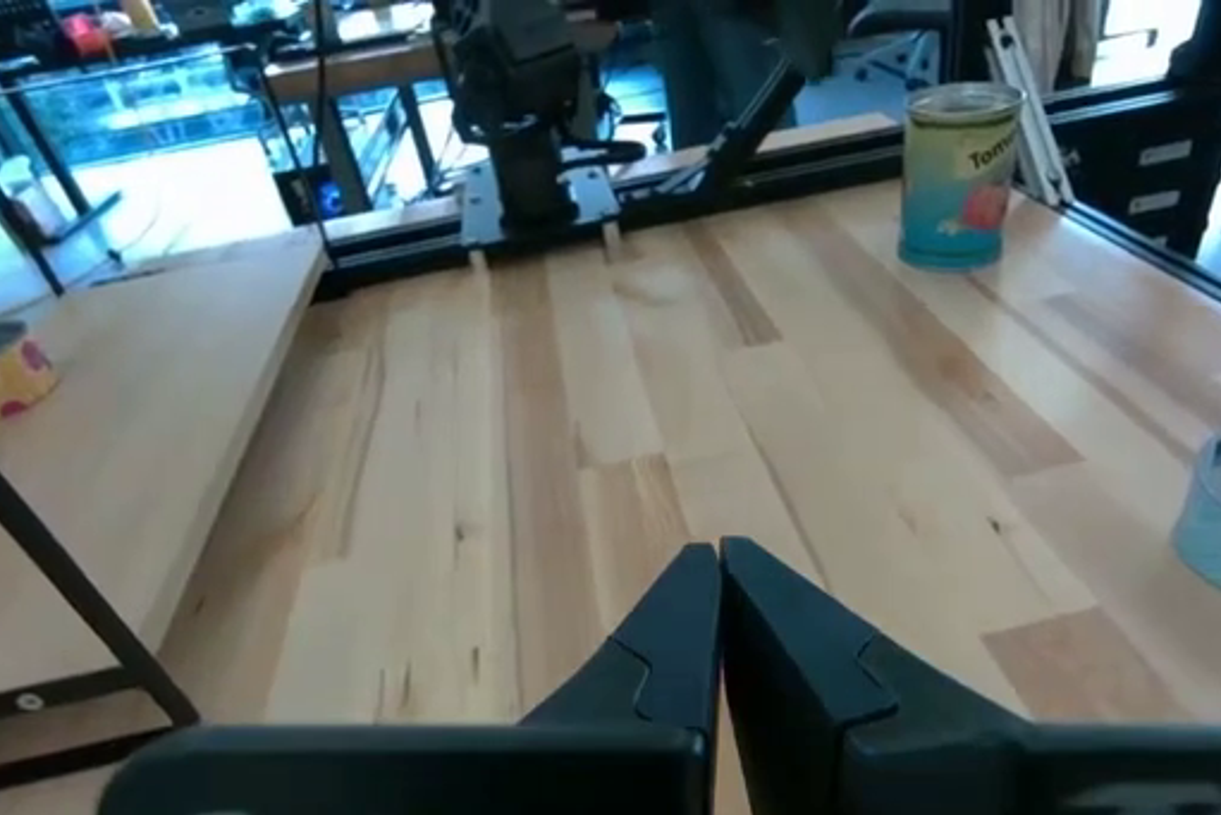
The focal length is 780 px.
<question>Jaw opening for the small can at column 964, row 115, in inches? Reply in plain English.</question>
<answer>The real-world width of the small can at column 964, row 115 is close to 2.5 inches.</answer>
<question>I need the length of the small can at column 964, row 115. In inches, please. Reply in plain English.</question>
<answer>Lengthwise, the small can at column 964, row 115 comes in at around 4.4 inches.</answer>
